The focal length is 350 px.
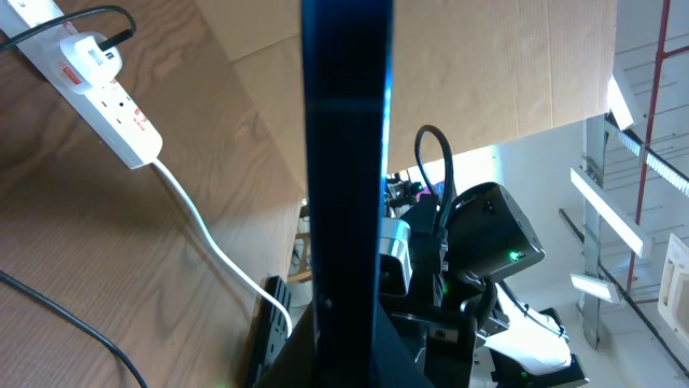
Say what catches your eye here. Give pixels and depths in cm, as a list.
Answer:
- white adapter (89, 56): 34.9 cm
- phone (345, 162): 5.2 cm
- socket (109, 91): 40.2 cm

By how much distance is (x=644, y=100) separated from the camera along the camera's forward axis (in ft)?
9.80

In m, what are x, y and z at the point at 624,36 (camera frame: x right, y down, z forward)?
(2.213, -1.258, 2.756)

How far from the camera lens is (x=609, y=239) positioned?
405.2 centimetres

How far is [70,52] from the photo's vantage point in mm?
338

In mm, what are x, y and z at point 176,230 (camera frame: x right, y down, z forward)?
(-235, 49, 479)

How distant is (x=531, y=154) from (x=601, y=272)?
1869mm

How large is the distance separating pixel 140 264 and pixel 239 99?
0.47 m

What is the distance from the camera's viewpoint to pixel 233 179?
2.160ft

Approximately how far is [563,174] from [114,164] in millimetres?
4432

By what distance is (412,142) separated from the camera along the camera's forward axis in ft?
2.85

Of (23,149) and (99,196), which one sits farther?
(99,196)

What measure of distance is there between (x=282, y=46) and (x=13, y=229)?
0.60m

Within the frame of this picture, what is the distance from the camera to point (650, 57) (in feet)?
9.23

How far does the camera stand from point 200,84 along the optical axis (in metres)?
0.65

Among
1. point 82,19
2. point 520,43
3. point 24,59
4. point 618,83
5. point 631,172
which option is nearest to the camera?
point 24,59

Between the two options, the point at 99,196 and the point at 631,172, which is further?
the point at 631,172

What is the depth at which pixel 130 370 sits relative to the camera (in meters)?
0.36
